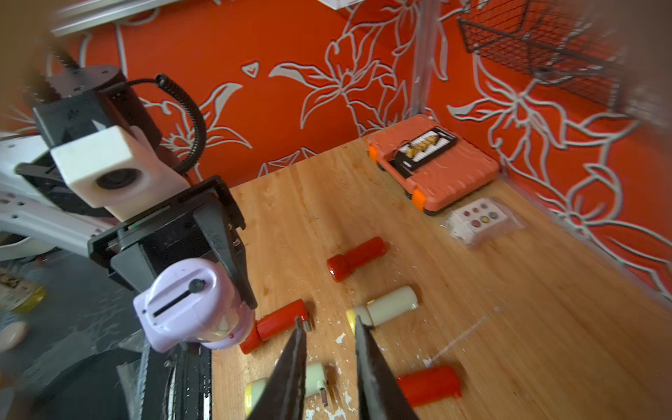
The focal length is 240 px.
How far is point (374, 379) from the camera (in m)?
0.066
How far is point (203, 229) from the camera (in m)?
0.176
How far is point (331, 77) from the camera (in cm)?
66.3
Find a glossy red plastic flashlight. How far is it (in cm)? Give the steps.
Position in the image: (344, 263)
Edge pixels: (330, 272), (384, 241)
Apparent size = √((384 - 330)² + (272 - 241)²) = 62 px
Real size ≈ 12.4 cm
Distance = focal length · real size / apparent size = 240 · 12.4 / 62 = 48.0 cm
